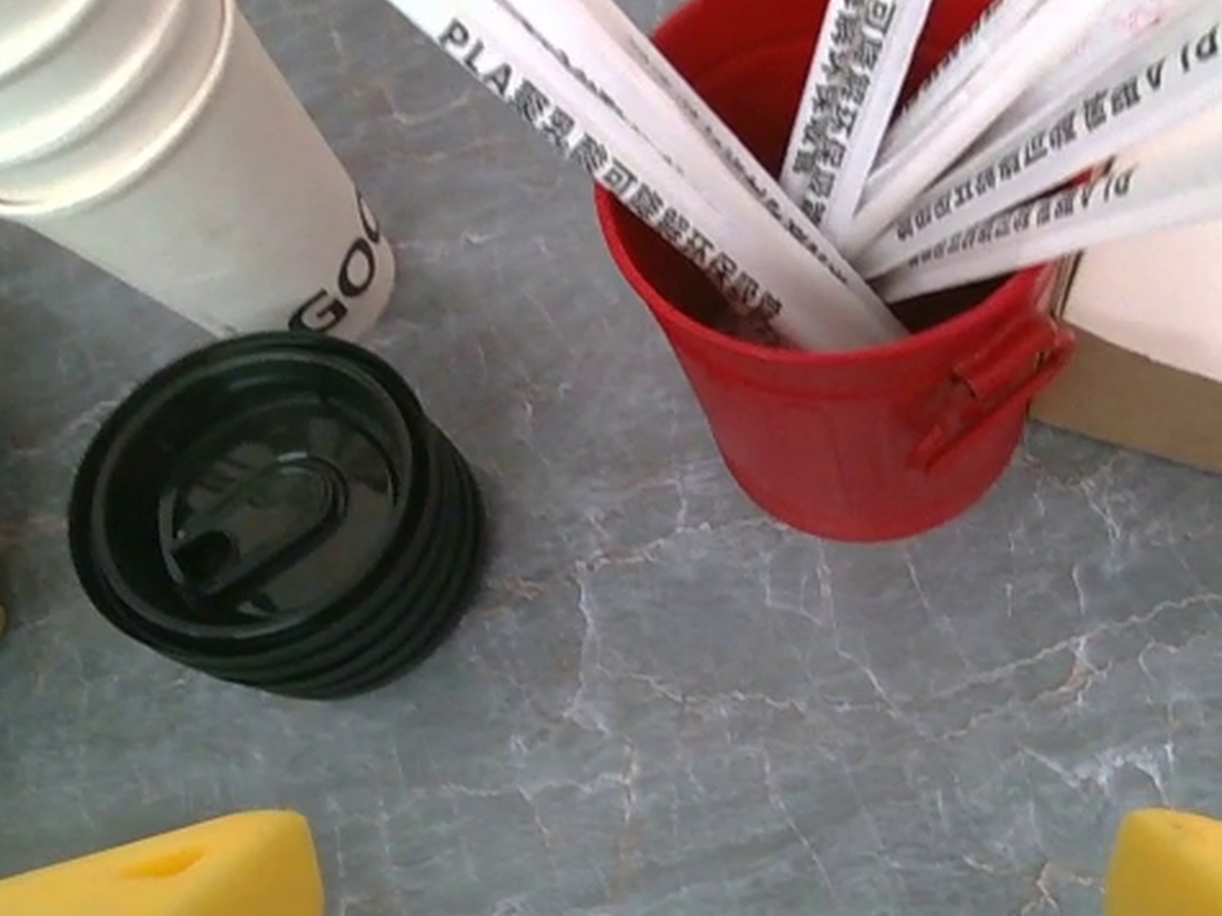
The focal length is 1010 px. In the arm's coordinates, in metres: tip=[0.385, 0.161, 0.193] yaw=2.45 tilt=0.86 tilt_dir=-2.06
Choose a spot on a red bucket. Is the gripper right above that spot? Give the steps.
Red bucket: at (839, 361)
Where the gripper would land: (868, 873)
Offset right in the image ≈ 0.009 m (as if seen from straight overhead; perspective puts the point's pixel left of the landing spot)
Offset up in the image ≈ 0.083 m
Image right, in the arm's axes = (cos(yaw), sin(yaw)) = (cos(2.45), sin(2.45)) = (-0.770, 0.638)
Image up, in the arm's axes = (-sin(yaw), cos(yaw)) = (-0.638, -0.770)
Move = offset right × image right + offset up × image up = 0.009 × (-0.770, 0.638) + 0.083 × (-0.638, -0.770) = (-0.060, -0.058) m
New position = tip + move = (0.385, 0.161) + (-0.060, -0.058) = (0.325, 0.103) m
Length of the move = √((-0.060)² + (-0.058)²) = 0.083 m
Lined up (within 0.02 m)? 0.083 ≥ 0.02, so no
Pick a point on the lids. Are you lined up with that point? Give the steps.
Lids: at (273, 515)
Where the gripper would land: (868, 873)
Offset right in the image ≈ -0.148 m
Offset up in the image ≈ 0.088 m
Image right, in the arm's axes = (cos(yaw), sin(yaw)) = (cos(2.45), sin(2.45)) = (-0.770, 0.638)
Image up, in the arm's axes = (-sin(yaw), cos(yaw)) = (-0.638, -0.770)
Move = offset right × image right + offset up × image up = -0.148 × (-0.770, 0.638) + 0.088 × (-0.638, -0.770) = (0.058, -0.162) m
New position = tip + move = (0.385, 0.161) + (0.058, -0.162) = (0.443, -0.001) m
Length of the move = √(0.058² + (-0.162)²) = 0.172 m
Lined up (within 0.02 m)? 0.172 ≥ 0.02, so no
